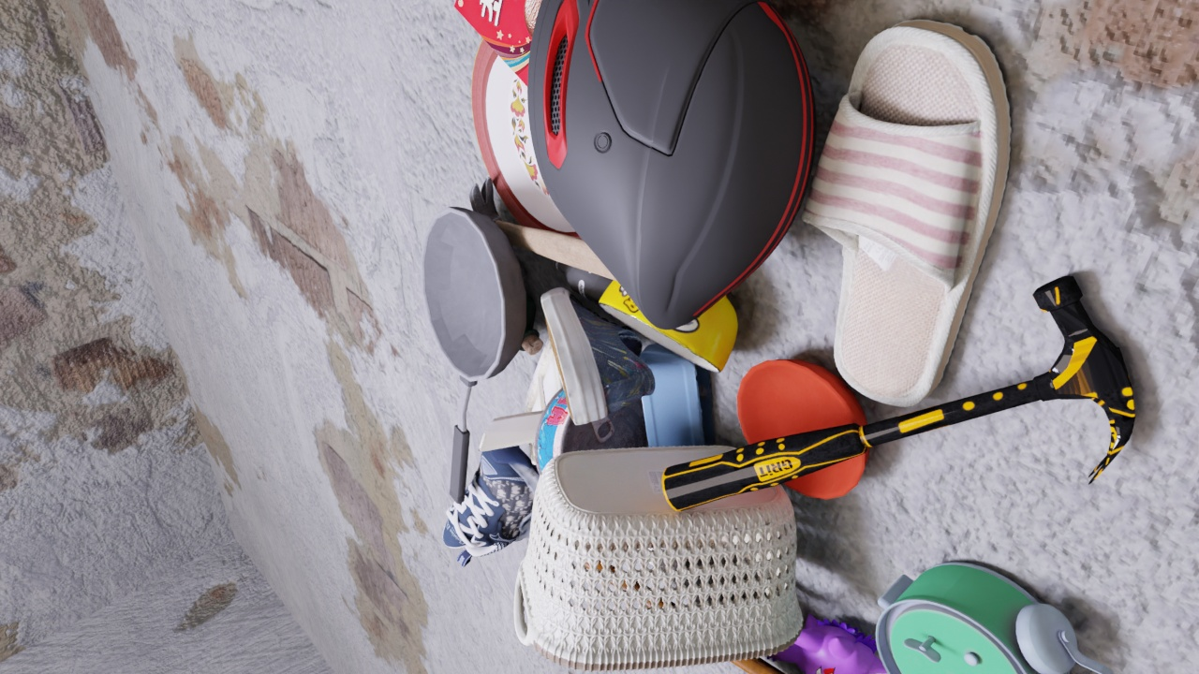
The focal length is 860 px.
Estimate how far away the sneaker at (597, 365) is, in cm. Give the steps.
Opposite edges: (544, 293), (618, 410)
Actual span parallel to the image plane: about 12.7 cm
Apparent span = sqrt((618 - 544)^2 + (410 - 293)^2) = 138 px
Depth = focal length * actual span / apparent span = 860 * 12.7 / 138 = 79.1 cm
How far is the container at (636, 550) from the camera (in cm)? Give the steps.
Opposite edges: (518, 569), (795, 568)
Actual span parallel to the image plane: about 23.9 cm
Apparent span = sqrt((795 - 518)^2 + (569 - 568)^2) = 277 px
Depth = focal length * actual span / apparent span = 860 * 23.9 / 277 = 74.2 cm
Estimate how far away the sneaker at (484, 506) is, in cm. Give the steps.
Opposite edges: (526, 455), (461, 566)
Actual span parallel to the image plane: about 15.8 cm
Apparent span = sqrt((526 - 461)^2 + (566 - 455)^2) = 129 px
Depth = focal length * actual span / apparent span = 860 * 15.8 / 129 = 105.3 cm
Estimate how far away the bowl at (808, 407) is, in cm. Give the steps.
Opposite edges: (804, 360), (804, 495)
Actual span parallel to the image plane: about 10.8 cm
Apparent span = 495 - 360 = 135 px
Depth = focal length * actual span / apparent span = 860 * 10.8 / 135 = 68.8 cm
